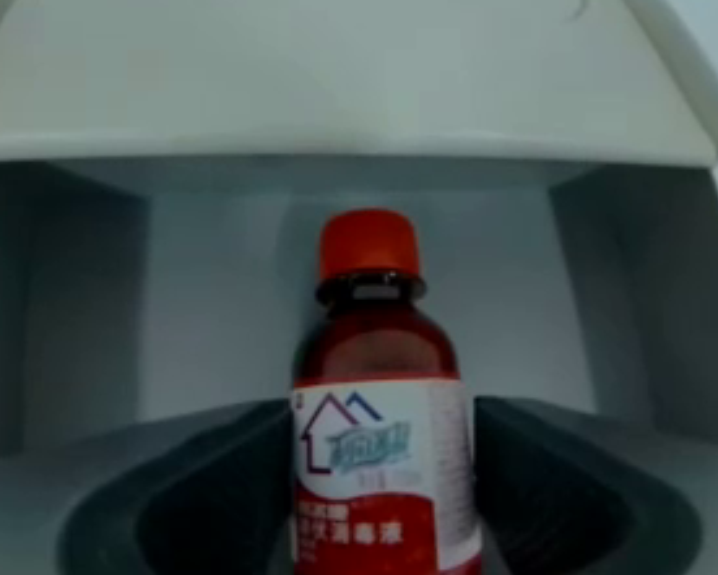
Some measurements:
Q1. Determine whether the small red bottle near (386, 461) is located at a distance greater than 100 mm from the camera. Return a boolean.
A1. False

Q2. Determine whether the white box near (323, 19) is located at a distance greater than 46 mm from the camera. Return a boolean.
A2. True

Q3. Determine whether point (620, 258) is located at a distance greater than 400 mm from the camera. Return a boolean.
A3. False

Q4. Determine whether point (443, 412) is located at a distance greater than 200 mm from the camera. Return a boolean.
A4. False

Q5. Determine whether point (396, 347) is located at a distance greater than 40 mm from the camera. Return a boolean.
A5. True

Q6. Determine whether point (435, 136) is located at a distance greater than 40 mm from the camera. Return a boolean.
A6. True

